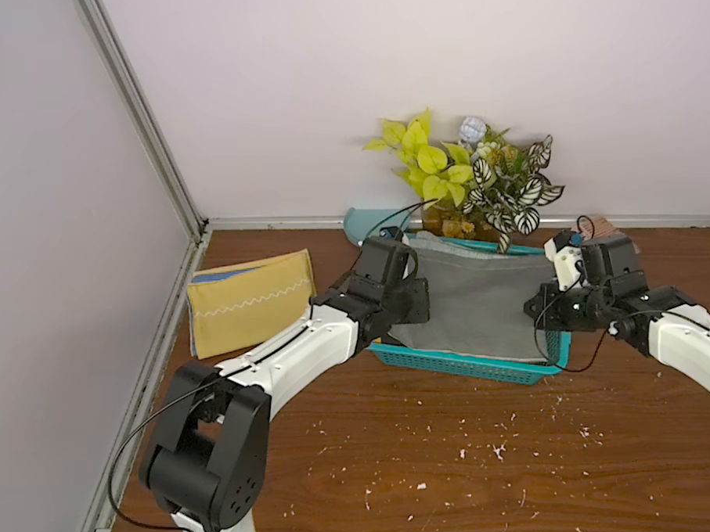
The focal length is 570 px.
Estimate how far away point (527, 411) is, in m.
0.960
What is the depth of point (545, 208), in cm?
96.8
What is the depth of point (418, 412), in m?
0.958
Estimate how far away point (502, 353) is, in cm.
88.9
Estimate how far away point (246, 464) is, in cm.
47.9
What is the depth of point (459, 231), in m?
1.078
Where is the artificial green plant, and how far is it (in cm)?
(483, 185), 94.2 cm
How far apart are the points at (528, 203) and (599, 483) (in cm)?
46.3
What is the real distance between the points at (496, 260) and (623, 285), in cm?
31.0
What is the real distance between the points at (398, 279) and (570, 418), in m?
0.405
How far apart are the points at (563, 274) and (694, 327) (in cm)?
24.4
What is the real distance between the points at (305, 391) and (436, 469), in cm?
37.5
